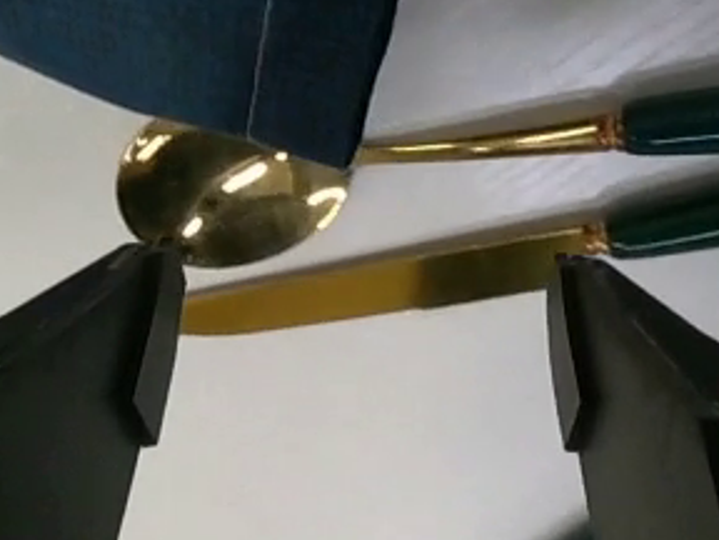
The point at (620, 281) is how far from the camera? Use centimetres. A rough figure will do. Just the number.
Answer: 13
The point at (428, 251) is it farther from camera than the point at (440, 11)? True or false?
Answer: true
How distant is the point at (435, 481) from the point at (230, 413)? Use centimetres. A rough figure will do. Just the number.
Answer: 5
